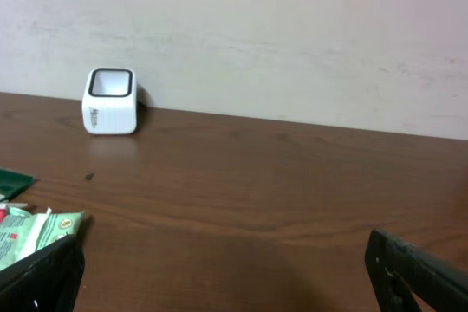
My fingers vs the green packet seen at [26, 232]: how far apart, left to right? Tell me briefly. Around 19 cm left.
How far forward must the end effector still travel before its fingertips come level with the green packet seen at [26, 232]? Tell me briefly. It's 14 cm.
